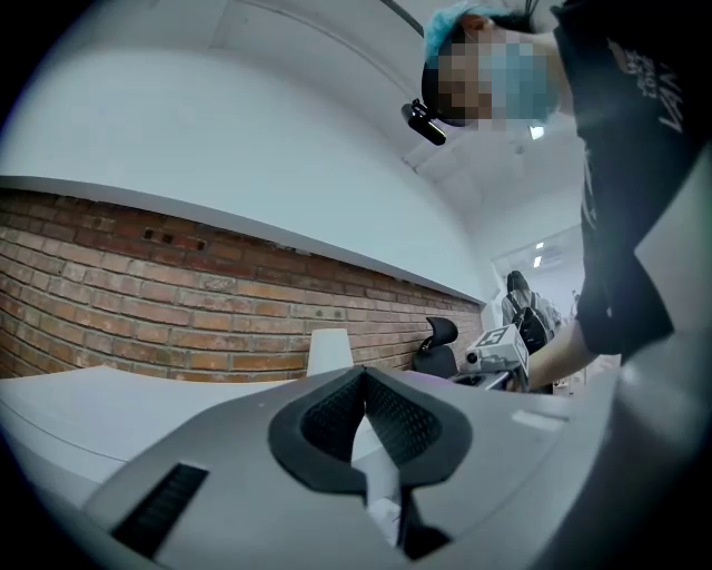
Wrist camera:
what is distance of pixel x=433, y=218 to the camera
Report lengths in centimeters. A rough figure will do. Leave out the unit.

147

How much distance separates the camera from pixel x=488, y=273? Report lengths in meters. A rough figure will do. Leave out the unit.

2.32

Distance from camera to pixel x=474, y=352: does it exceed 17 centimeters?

Yep.

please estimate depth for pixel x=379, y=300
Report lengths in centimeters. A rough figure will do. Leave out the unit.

88

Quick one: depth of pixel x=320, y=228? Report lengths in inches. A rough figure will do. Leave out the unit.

23

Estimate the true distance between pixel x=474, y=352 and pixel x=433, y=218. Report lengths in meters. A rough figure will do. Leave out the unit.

1.53

